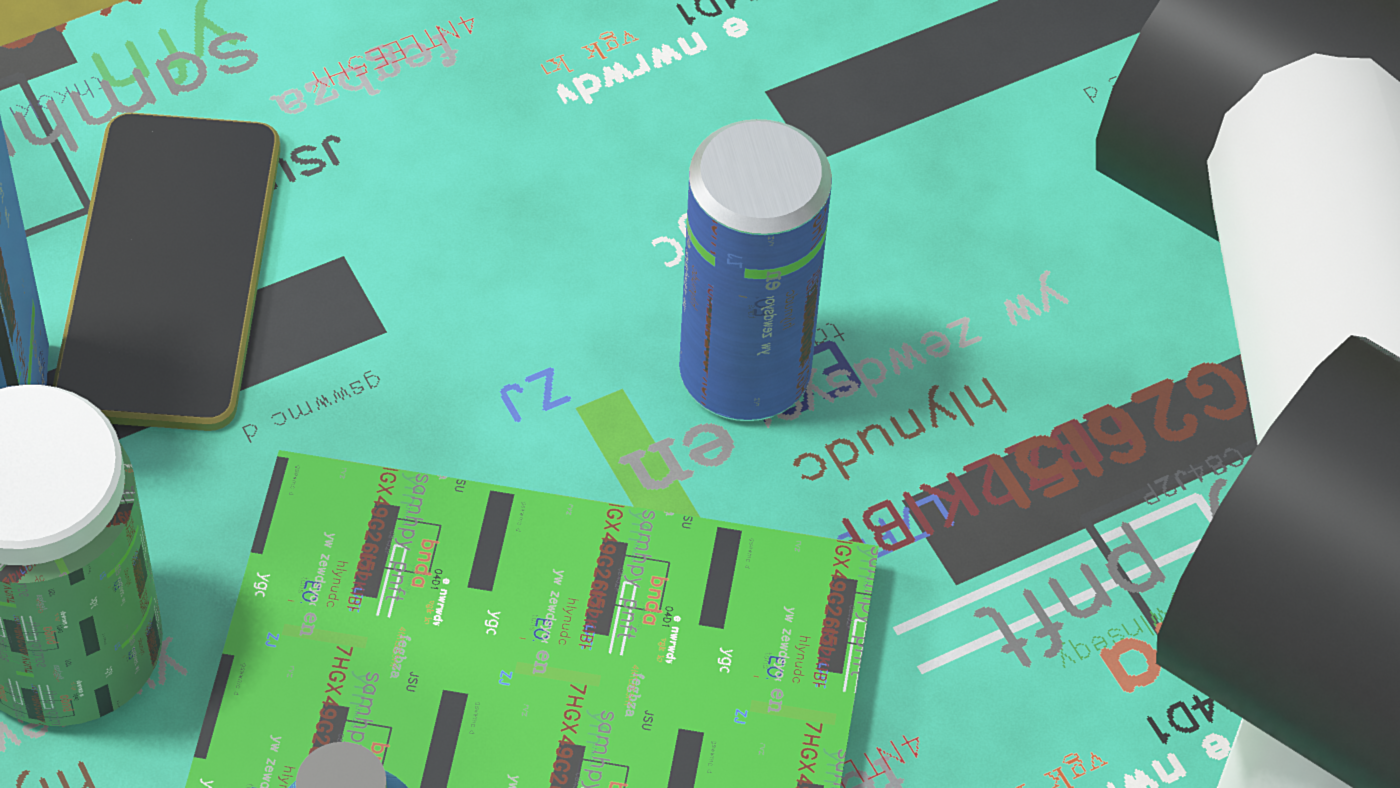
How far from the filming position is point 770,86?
149.4cm

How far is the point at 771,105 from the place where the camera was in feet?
4.884

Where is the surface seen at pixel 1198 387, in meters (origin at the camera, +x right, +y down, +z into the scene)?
(0.201, -0.003, 1.416)

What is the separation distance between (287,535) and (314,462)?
0.034m

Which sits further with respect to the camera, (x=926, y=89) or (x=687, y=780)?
(x=926, y=89)

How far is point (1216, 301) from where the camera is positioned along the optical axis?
1440mm

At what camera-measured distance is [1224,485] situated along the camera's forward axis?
4.564 ft

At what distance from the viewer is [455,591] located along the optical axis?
1332mm

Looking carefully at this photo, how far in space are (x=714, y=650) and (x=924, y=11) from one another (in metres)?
0.341

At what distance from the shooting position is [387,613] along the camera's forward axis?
1.326 metres

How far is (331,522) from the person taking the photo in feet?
4.420

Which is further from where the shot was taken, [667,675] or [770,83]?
[770,83]

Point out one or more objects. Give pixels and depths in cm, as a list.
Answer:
- can (753,268): 130.9 cm

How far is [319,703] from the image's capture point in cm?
130.4

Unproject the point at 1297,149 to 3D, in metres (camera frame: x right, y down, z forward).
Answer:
(0.183, -0.075, 1.078)

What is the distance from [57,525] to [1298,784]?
473 mm

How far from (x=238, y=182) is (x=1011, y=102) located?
1.074 ft

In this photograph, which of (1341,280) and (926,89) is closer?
(1341,280)
